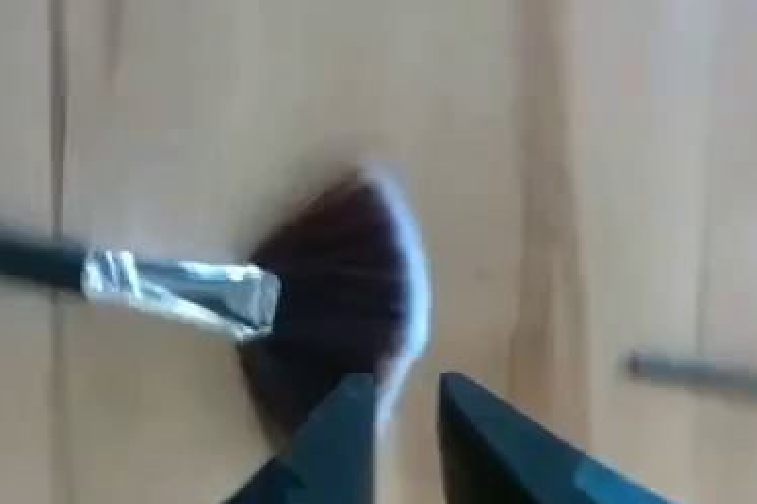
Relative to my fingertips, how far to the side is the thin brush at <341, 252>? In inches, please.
0.5 inches to the left
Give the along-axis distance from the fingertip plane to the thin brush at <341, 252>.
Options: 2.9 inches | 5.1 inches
2.9 inches
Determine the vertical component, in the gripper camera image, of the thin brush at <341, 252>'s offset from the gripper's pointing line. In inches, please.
0.2 inches up
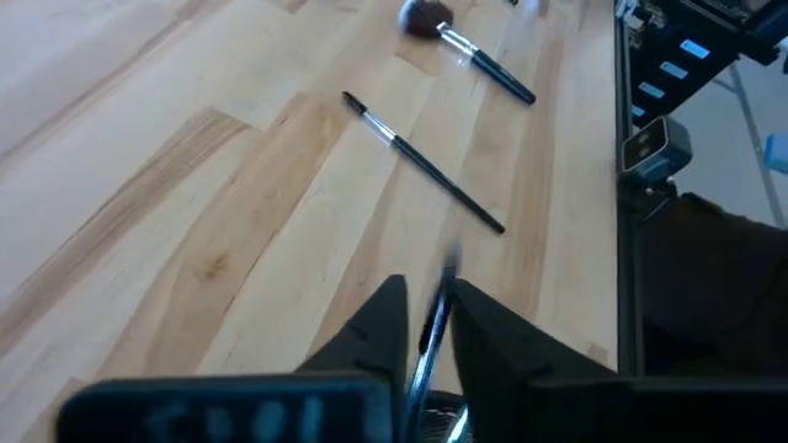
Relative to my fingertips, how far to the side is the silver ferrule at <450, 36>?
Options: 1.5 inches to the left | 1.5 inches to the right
1.5 inches to the right
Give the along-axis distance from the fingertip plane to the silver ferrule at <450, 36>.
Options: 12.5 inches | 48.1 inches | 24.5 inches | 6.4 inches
12.5 inches
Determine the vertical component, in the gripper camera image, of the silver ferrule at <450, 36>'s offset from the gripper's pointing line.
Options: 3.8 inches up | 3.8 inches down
3.8 inches up
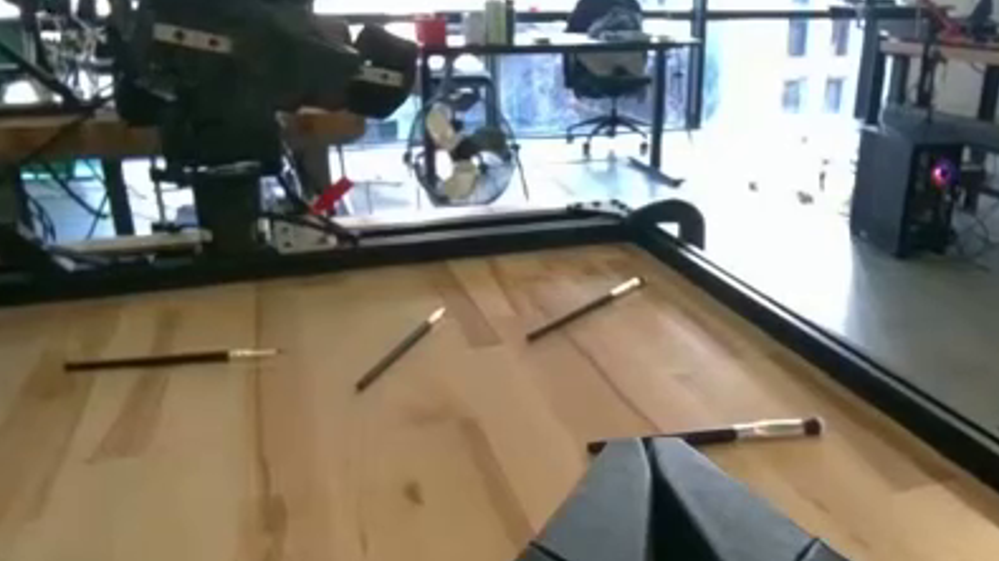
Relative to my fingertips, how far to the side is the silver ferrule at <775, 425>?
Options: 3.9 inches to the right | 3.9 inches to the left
3.9 inches to the right
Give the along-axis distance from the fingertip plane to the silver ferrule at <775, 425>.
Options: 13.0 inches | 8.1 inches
13.0 inches
